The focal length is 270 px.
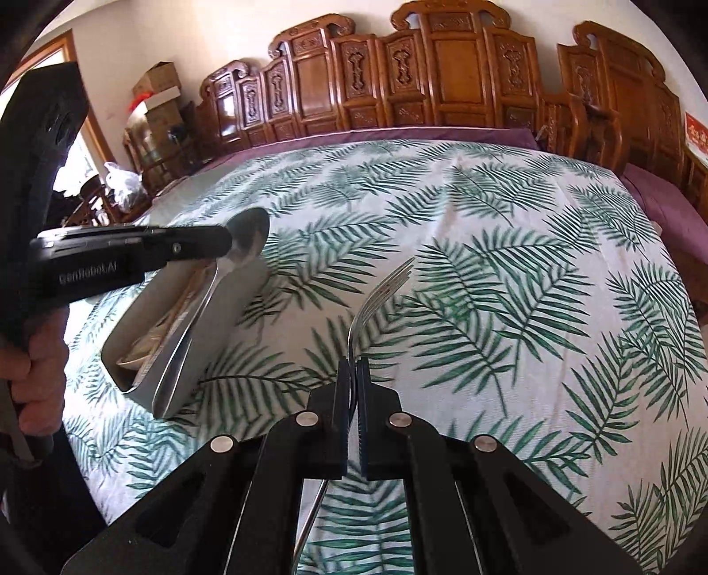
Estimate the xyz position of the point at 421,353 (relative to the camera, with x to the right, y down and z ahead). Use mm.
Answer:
(50, 40, 192)

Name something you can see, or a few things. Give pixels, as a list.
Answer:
- metal fork (381,294)

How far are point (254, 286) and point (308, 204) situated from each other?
180mm

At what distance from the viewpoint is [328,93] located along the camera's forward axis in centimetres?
106.1

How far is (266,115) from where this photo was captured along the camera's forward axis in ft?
4.14

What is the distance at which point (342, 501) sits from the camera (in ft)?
0.43

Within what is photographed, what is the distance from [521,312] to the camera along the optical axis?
0.629 ft

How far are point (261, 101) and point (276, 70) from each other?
221mm

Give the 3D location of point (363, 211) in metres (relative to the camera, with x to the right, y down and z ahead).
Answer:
(0.014, -0.114, 0.342)

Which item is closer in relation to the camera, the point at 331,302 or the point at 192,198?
the point at 331,302

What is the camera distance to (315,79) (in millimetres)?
1036

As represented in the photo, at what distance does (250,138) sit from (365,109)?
31.05 inches

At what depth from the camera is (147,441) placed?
0.18m

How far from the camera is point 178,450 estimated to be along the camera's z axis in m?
0.17

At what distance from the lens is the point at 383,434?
0.249ft

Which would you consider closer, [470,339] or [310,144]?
[470,339]

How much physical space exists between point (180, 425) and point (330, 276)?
0.20 metres

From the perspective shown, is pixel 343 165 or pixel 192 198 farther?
pixel 192 198
